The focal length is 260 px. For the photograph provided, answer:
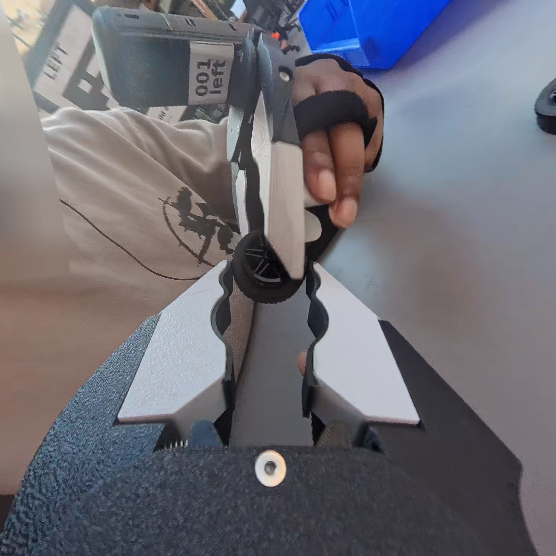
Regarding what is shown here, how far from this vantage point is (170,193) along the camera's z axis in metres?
0.308

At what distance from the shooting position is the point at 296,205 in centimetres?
12.4

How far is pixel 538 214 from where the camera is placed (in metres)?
0.152

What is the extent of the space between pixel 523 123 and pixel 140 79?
25.3cm

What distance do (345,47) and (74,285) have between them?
43.0 centimetres

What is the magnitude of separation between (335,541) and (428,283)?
172 mm

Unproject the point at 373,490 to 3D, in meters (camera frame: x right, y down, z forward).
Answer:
(0.017, 0.038, 0.046)

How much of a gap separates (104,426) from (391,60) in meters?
0.458

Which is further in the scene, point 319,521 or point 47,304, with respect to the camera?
point 47,304

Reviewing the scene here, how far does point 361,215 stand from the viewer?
0.855ft

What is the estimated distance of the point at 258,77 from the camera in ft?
0.493

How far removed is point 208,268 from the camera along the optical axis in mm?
291

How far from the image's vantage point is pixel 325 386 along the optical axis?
0.069 m

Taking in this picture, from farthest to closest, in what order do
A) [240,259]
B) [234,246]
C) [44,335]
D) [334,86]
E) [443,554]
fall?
[234,246], [44,335], [334,86], [240,259], [443,554]

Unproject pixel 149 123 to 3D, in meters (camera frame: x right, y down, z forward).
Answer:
(-0.162, -0.194, 0.331)

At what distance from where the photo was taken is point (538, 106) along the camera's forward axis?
0.167 meters

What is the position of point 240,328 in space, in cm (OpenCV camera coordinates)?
(-4.1, 5.6, 28.3)

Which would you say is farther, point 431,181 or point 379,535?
point 431,181

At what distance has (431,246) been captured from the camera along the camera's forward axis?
19.1cm

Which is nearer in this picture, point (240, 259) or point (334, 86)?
point (240, 259)

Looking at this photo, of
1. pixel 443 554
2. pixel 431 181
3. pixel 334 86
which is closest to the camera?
pixel 443 554

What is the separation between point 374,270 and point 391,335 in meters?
0.140

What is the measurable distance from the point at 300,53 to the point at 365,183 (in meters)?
4.565
